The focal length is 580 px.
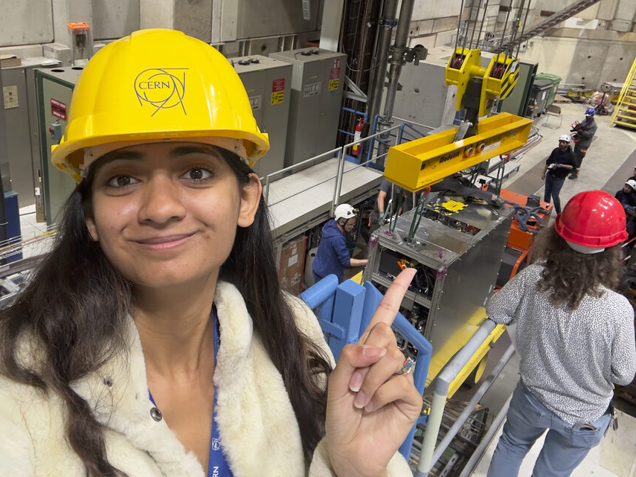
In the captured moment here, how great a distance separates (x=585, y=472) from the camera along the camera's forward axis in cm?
369

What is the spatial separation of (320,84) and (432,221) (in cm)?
344

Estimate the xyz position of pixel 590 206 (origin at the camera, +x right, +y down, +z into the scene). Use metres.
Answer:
(1.35, -0.16, 2.97)

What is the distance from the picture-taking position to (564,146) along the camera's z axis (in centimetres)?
1045

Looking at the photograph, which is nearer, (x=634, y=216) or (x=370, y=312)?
(x=370, y=312)

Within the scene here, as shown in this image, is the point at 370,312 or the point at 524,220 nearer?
the point at 370,312

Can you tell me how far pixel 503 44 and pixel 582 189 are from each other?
3570 millimetres

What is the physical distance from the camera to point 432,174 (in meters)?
4.24

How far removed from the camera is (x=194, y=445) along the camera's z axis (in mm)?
1427

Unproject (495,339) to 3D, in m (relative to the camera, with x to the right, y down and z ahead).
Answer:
(1.47, 0.84, 4.93)

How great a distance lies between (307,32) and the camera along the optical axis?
10.0 m

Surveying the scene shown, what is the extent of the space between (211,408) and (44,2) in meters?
6.85

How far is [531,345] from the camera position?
3.06 m

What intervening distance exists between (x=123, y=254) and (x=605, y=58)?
22372 millimetres

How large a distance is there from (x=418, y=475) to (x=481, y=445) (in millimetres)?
980

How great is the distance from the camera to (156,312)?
1.38 m

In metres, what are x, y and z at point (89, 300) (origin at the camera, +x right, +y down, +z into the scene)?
(-0.50, 0.13, 1.25)

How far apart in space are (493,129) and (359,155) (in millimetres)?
3518

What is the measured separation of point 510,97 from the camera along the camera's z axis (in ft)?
47.1

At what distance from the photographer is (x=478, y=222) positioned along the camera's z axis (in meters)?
4.97

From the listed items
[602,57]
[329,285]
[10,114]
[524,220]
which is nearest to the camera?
[329,285]

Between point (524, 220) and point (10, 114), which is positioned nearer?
point (10, 114)

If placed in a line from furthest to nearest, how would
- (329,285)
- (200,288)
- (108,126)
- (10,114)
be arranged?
(10,114)
(329,285)
(200,288)
(108,126)
